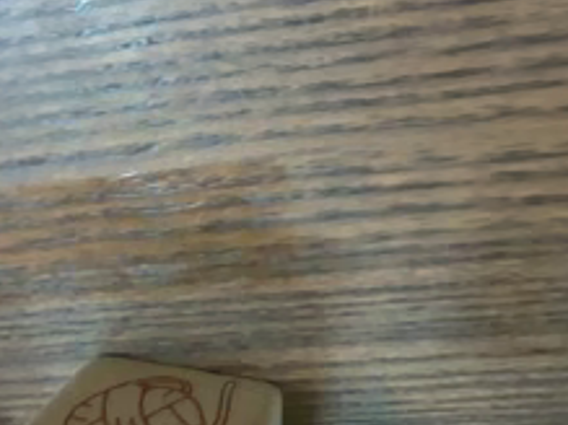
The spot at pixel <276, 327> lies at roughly 4.7 in from the camera.
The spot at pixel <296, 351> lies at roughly 4.7 in from the camera.
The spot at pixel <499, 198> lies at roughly 4.1 in from the camera.
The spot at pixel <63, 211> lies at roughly 4.8 in from the camera.
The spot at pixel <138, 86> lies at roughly 4.4 in from the camera.
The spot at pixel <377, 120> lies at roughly 4.1 in from the camera.
